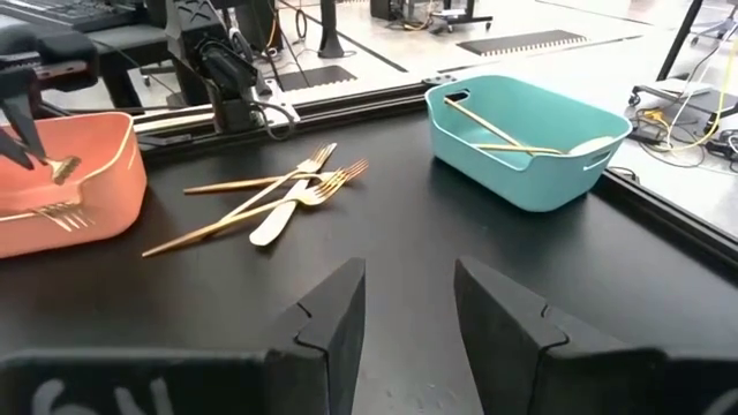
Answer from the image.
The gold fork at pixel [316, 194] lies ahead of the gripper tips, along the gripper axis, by 30.3 centimeters.
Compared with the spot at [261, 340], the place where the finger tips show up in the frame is higher.
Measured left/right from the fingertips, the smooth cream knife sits 11.8 centimeters to the left.
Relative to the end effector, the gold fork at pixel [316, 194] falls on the left.
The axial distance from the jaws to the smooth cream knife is 23.9 centimeters.
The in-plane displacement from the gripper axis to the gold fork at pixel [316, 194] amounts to 7.7 centimeters to the left and 7.5 centimeters down.
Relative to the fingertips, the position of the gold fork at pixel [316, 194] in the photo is higher.
